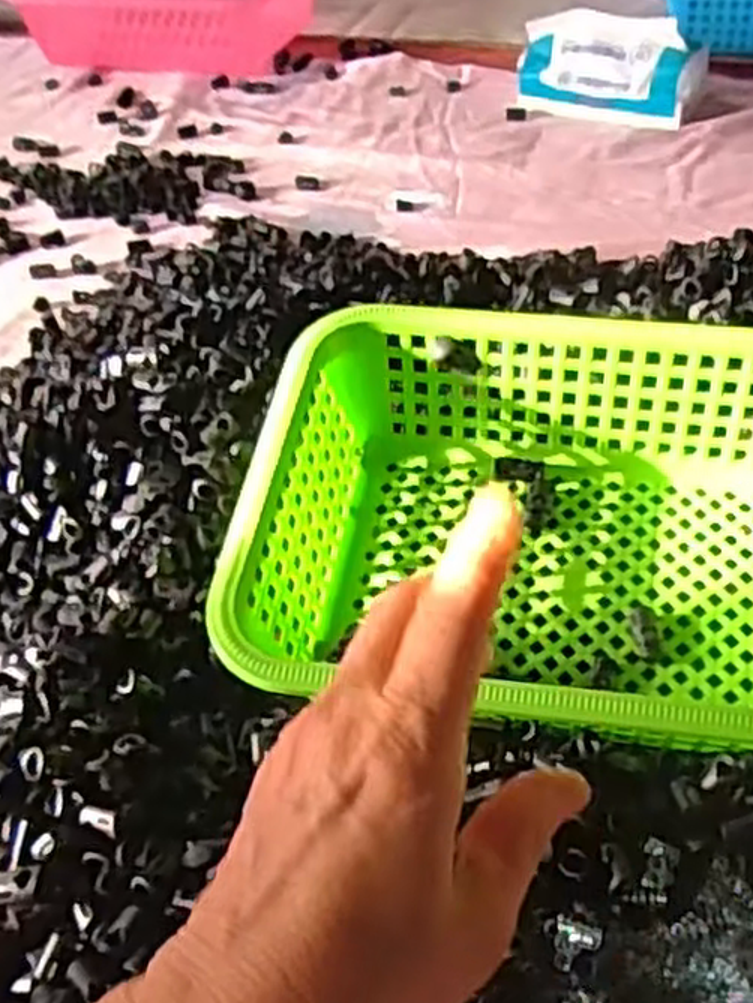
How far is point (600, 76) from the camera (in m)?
0.90
